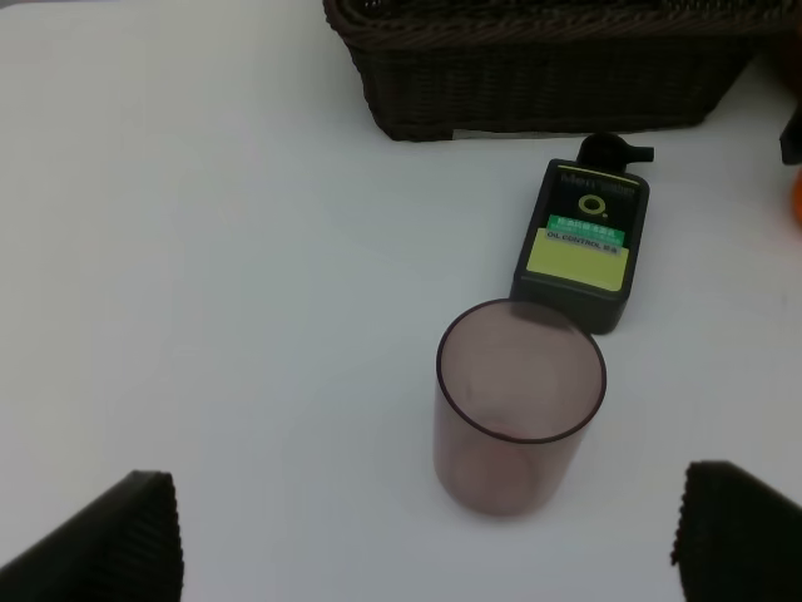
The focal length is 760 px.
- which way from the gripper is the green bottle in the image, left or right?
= right
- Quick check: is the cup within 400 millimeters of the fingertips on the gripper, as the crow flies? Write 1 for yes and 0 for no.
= 1
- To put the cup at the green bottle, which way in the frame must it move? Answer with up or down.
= up
